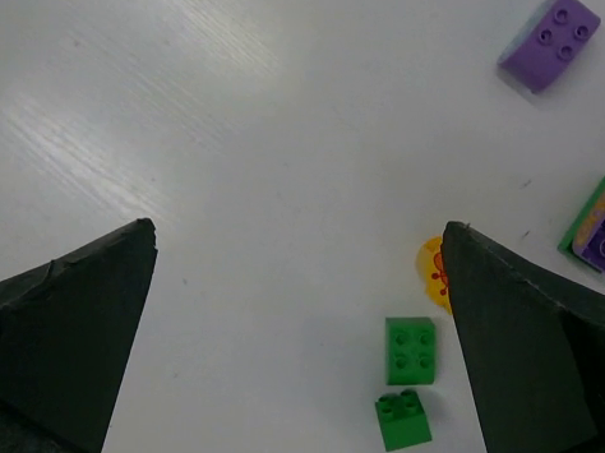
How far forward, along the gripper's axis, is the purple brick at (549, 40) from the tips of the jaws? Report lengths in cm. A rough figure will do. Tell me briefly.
Still 18 cm.
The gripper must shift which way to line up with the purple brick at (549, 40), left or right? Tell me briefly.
Confirmed: right.
